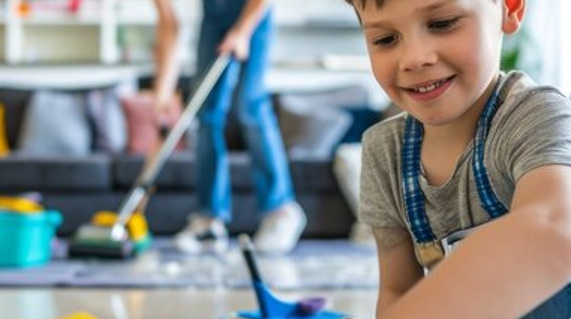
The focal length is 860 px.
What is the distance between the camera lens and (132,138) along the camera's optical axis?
414 cm

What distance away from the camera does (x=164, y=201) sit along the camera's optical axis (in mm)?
3528

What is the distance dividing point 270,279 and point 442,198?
1362mm

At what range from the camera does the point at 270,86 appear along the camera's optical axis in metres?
5.04

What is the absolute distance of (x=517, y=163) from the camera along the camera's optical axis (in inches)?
29.1

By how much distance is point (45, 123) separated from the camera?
4054 millimetres

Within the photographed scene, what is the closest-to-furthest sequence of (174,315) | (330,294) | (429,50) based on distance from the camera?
(429,50), (174,315), (330,294)

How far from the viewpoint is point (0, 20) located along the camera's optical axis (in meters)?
6.34

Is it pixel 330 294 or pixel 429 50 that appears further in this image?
pixel 330 294

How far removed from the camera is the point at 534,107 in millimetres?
789

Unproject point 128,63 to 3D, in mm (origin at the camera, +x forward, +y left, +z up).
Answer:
(5178, 958, 584)

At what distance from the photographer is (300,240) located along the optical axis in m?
3.52

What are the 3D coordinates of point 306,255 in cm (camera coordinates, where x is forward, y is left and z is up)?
(284, -7, -31)

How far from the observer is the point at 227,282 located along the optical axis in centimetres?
216

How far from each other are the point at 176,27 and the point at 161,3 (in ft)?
0.35

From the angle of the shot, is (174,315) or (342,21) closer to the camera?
(174,315)

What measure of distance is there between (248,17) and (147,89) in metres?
1.85

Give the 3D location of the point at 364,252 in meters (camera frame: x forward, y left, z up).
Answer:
(2.95, -0.27, -0.31)

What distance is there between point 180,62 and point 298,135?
2164 mm

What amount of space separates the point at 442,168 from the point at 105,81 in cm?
440

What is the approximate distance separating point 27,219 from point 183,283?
0.57m

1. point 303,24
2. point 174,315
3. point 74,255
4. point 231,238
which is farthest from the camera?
point 303,24

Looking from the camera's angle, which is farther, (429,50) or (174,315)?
(174,315)
